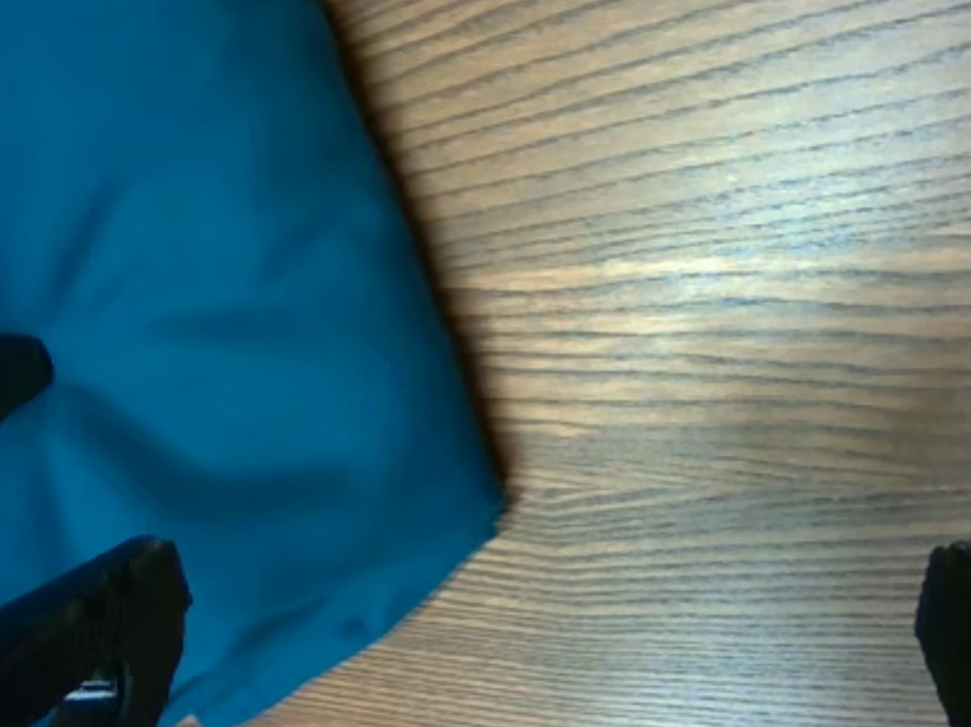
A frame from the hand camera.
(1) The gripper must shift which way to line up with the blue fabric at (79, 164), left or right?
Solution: left
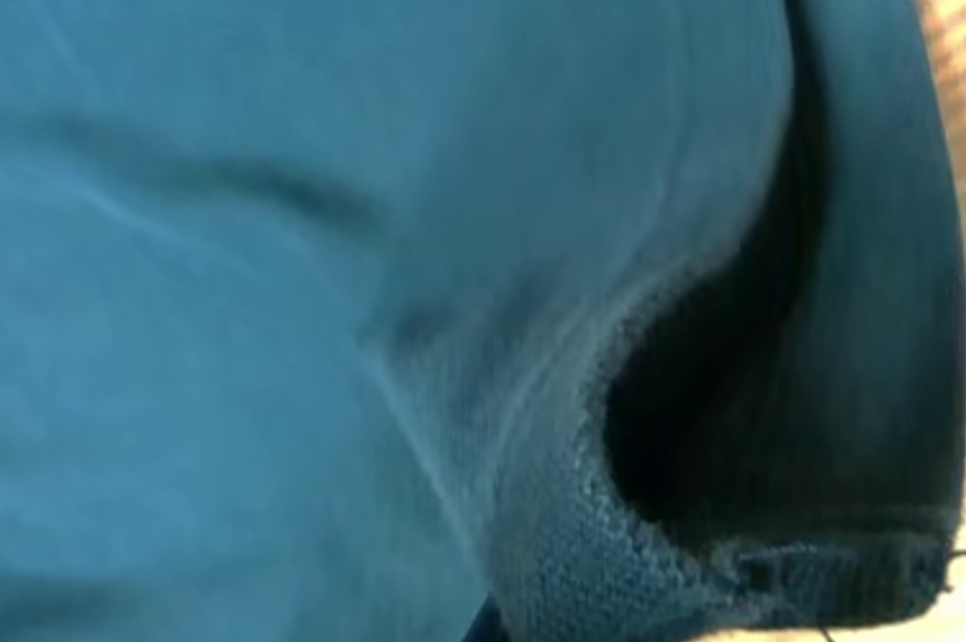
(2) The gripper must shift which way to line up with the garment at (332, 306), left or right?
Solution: left
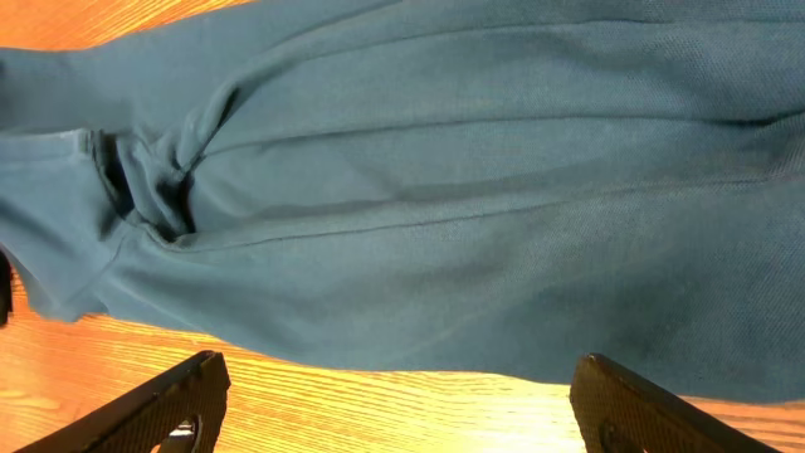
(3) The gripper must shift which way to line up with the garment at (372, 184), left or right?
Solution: left
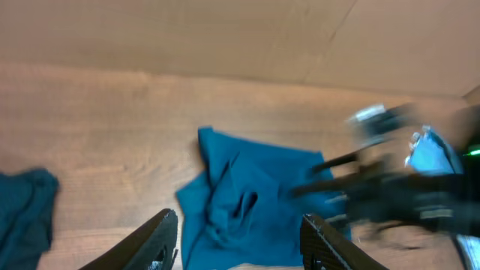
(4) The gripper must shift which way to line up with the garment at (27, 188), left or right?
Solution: left
